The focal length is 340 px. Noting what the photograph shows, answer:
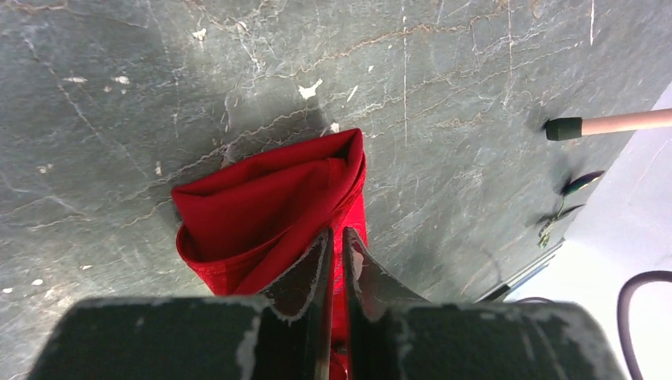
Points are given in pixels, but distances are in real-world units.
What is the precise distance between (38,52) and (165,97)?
3.1cm

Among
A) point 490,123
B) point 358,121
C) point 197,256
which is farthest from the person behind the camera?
point 490,123

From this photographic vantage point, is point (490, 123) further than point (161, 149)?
Yes

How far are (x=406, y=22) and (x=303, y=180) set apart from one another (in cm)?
8.1

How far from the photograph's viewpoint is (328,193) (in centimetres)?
14.3

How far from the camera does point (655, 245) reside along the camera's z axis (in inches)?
22.15

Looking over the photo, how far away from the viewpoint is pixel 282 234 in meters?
0.142

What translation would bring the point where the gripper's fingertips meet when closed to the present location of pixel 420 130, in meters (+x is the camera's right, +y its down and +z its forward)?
(0.047, -0.054, 0.047)

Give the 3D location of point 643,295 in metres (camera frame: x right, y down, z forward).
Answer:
(0.533, 0.185, 0.600)

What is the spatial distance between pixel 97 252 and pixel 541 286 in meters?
0.847

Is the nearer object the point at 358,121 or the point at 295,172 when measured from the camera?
the point at 295,172

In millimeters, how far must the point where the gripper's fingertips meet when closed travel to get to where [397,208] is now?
90

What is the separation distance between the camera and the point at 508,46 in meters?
0.201

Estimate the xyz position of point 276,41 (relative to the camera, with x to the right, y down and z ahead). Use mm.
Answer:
(-22, -52, 119)

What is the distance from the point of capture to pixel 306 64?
130mm

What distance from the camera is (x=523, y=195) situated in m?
0.372

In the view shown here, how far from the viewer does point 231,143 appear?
130 millimetres

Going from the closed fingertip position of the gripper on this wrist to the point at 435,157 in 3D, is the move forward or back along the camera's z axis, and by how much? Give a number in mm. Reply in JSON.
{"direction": "forward", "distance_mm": 73}

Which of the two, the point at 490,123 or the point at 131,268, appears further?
the point at 490,123

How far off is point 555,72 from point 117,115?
0.933ft

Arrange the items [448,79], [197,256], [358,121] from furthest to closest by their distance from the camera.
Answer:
[448,79] > [358,121] > [197,256]

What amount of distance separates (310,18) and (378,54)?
0.038 m

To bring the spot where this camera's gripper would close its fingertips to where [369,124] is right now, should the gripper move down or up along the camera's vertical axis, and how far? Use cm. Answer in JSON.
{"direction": "up", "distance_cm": 5.1}

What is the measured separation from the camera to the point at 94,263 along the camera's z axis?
4.91 inches

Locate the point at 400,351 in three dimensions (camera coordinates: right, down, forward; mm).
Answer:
(5, 15, 31)

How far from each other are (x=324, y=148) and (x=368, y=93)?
3.5 cm

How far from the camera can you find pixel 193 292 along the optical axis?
162 millimetres
